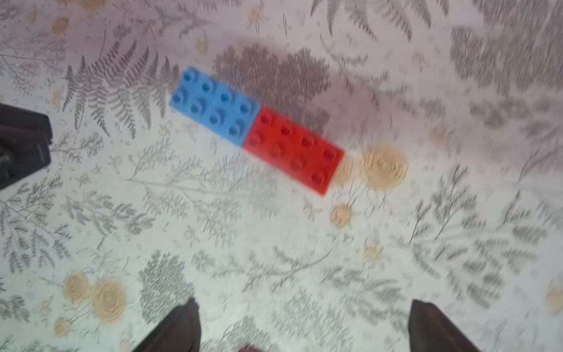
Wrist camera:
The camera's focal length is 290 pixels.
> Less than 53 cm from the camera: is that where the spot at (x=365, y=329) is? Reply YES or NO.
YES
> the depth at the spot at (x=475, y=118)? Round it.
23 cm
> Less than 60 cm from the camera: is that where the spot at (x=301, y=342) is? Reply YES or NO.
YES
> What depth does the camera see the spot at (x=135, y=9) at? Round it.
33 cm
